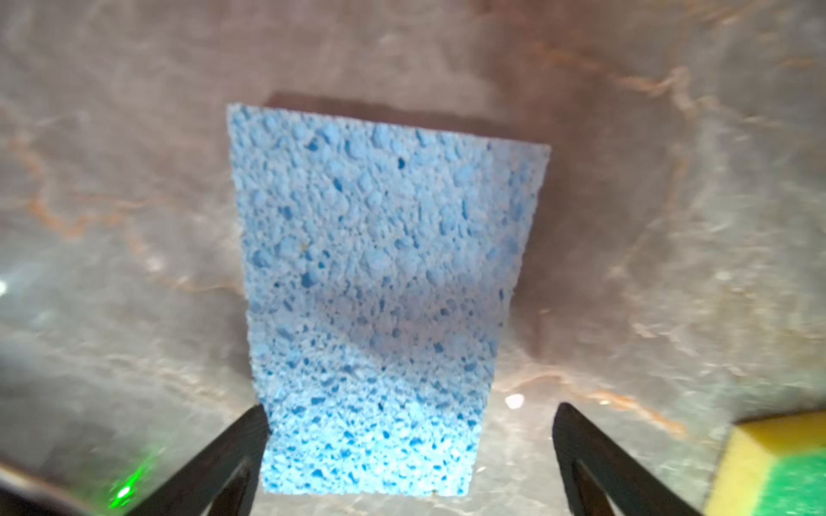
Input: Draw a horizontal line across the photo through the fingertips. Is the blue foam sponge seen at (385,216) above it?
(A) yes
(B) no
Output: (A)
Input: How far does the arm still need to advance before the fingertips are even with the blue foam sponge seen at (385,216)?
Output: 10 mm
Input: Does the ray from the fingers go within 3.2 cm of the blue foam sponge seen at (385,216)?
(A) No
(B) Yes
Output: (A)
